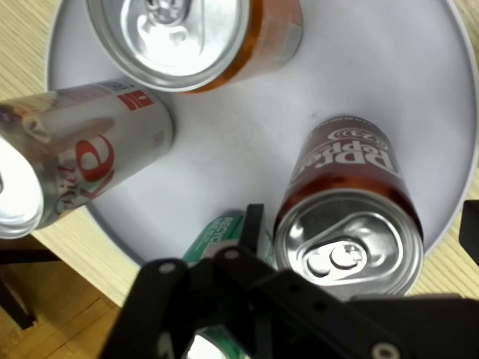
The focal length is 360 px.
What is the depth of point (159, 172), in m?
0.253
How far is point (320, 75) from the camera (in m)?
0.212
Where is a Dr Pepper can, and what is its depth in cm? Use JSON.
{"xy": [348, 237], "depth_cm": 13.5}
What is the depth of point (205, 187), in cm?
25.2
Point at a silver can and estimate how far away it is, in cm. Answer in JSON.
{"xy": [64, 141], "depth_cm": 15.5}
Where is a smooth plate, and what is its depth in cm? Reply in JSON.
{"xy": [381, 68], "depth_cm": 20.4}
